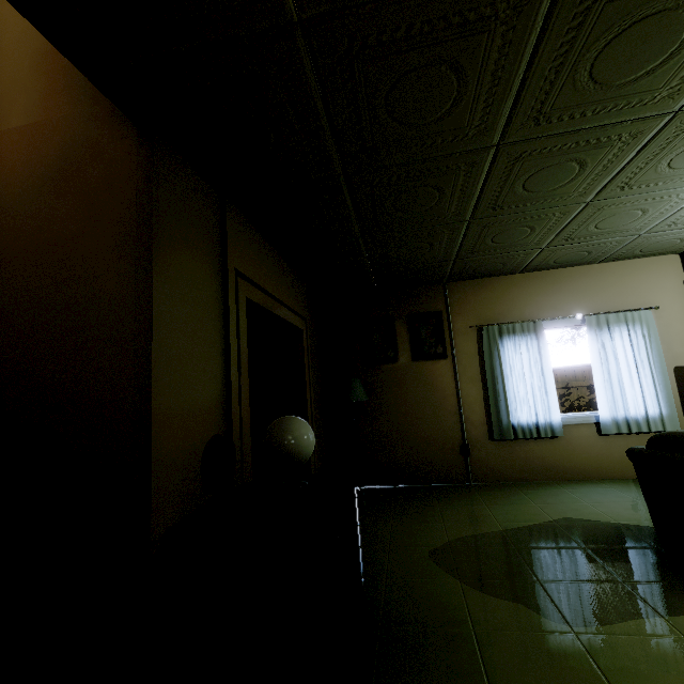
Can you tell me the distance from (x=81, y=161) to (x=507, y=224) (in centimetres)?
335

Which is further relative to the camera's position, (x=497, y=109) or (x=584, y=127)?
(x=584, y=127)

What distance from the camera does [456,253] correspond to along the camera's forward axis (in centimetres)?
393

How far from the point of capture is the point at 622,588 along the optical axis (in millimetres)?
2111

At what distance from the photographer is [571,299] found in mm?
4676

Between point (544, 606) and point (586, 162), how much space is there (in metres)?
2.91

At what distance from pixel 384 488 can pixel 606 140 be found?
426 centimetres

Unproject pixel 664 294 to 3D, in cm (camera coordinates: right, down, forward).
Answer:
(422, -62, 448)

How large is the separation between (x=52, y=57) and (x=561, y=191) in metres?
3.61

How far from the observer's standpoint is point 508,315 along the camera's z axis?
4797mm

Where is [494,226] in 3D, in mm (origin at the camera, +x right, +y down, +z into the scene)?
(1472, -1120, 3305)

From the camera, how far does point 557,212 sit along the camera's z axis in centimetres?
313

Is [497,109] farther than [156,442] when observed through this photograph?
Yes

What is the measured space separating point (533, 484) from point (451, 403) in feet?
4.53

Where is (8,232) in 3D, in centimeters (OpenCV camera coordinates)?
(-186, -61, 190)

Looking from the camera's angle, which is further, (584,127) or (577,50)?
(584,127)

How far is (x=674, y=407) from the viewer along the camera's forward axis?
424 centimetres

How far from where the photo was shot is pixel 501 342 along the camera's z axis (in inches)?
186

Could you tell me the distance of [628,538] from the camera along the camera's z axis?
2744mm

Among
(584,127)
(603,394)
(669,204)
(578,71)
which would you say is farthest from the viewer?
(603,394)

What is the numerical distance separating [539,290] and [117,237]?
16.2ft

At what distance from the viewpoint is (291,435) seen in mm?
1934

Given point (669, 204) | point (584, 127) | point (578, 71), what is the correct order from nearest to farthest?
point (578, 71) → point (584, 127) → point (669, 204)
